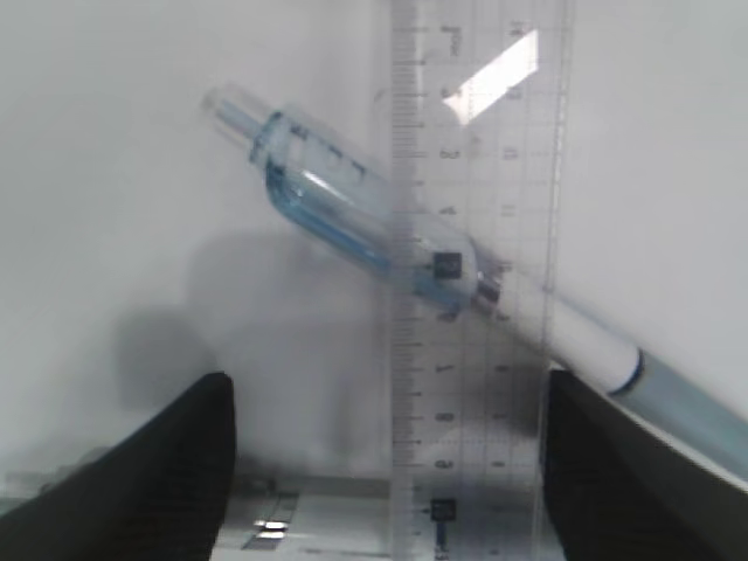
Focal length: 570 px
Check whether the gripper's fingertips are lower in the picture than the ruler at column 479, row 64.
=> yes
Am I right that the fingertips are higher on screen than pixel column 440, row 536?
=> yes
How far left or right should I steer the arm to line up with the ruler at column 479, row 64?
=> right: 1.4 cm
